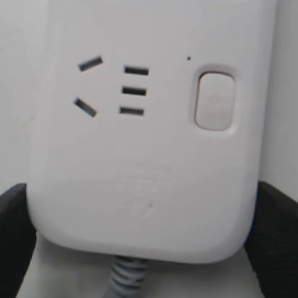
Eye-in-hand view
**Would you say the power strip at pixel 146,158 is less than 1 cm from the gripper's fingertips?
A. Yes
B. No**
B

